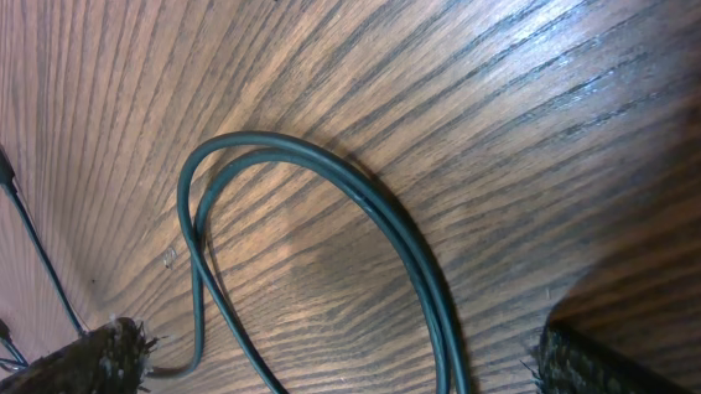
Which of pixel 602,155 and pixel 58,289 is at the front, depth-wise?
Pixel 602,155
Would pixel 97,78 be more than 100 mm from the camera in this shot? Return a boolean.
True
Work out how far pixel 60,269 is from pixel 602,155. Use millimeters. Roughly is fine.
About 351 mm
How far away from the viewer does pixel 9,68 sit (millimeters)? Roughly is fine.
About 217 mm
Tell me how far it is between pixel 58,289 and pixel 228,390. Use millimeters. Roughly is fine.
About 197 mm
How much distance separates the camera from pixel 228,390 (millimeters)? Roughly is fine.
About 209 mm
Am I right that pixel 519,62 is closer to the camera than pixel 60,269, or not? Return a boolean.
True
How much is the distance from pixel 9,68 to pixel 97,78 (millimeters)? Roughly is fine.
About 95 mm
